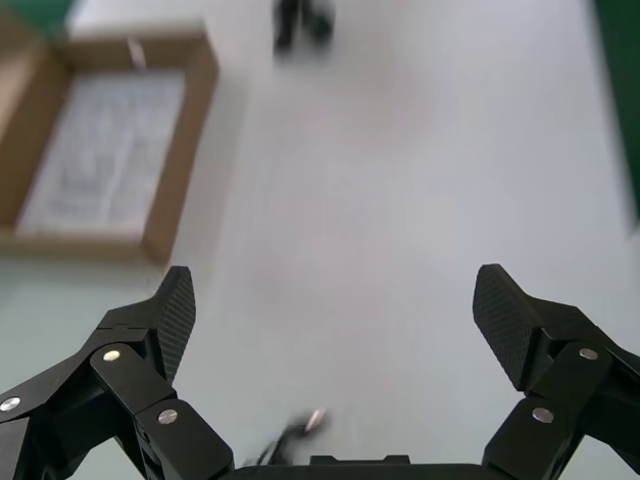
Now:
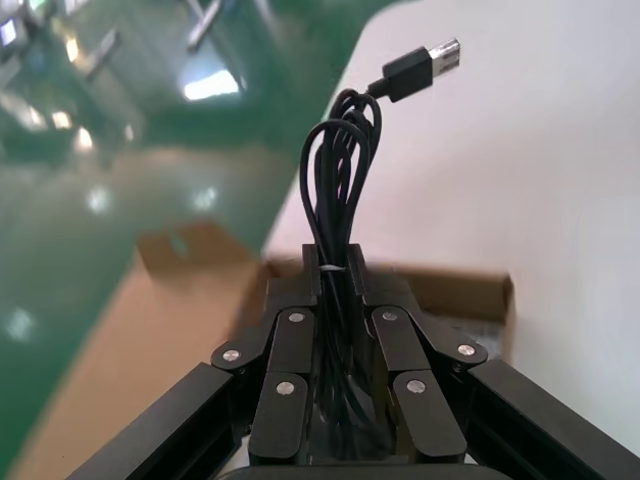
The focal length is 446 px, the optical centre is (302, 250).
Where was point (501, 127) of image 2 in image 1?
out of view
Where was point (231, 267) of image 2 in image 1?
out of view
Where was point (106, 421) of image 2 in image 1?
out of view
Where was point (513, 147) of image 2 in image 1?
out of view
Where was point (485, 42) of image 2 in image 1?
out of view
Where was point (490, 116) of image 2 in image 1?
out of view
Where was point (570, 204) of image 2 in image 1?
out of view
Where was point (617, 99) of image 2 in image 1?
out of view
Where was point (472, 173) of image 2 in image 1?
out of view
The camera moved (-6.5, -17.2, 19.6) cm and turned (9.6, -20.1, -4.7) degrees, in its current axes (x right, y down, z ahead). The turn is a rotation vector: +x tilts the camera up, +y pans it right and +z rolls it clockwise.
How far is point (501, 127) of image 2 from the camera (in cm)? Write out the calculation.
Same point in image 1: out of view, so can't triangulate
Depth by eye ≈ 42.6 cm
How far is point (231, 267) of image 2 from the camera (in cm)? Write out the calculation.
Same point in image 1: out of view, so can't triangulate
Depth by eye ≈ 41.2 cm
